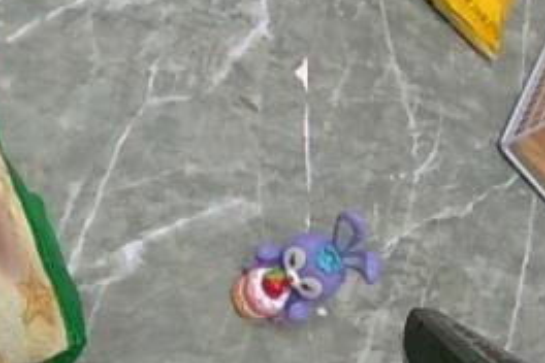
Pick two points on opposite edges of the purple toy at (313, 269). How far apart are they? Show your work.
True span: about 7.7 cm
Endpoints: (233, 302), (367, 248)
Apparent span = sqrt((367 - 233)^2 + (302 - 248)^2) = 144 px
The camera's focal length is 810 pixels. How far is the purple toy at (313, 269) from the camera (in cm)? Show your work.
Distance = focal length * true span / apparent span = 810 * 7.7 / 144 = 43.3 cm
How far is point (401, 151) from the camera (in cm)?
55.1
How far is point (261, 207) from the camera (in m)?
0.473
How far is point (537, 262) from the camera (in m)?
0.583
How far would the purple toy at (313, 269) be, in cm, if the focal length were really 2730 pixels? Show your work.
Distance = focal length * true span / apparent span = 2730 * 7.7 / 144 = 146.0 cm
